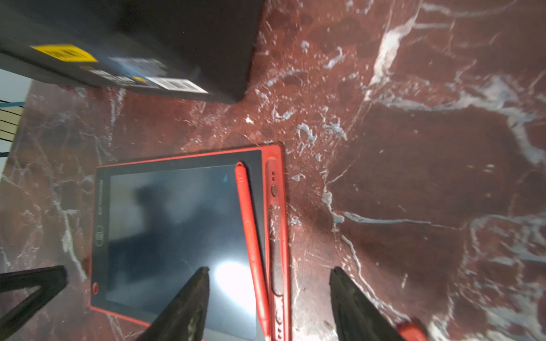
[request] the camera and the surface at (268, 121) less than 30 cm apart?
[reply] Yes.
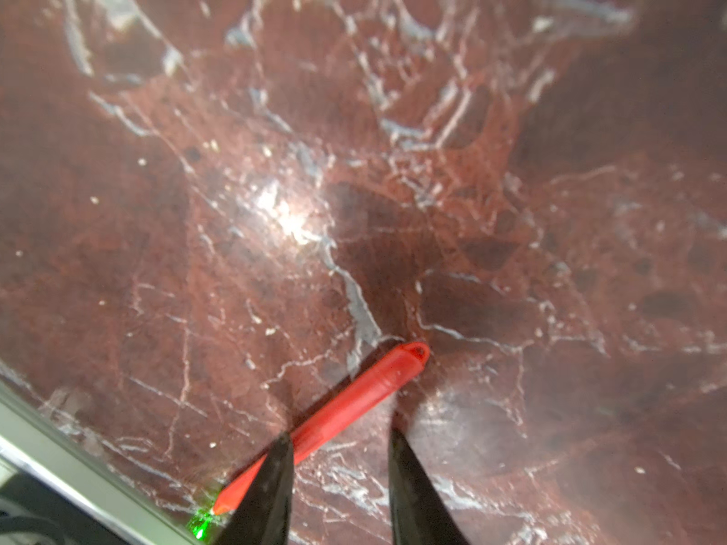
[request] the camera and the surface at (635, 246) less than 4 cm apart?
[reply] No.
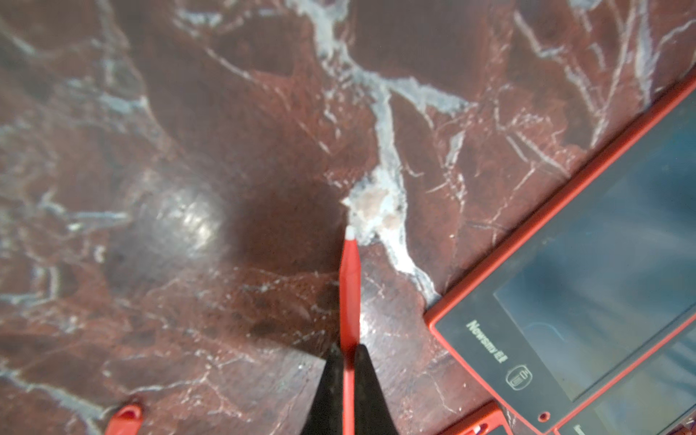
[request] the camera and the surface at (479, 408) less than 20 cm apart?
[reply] Yes.
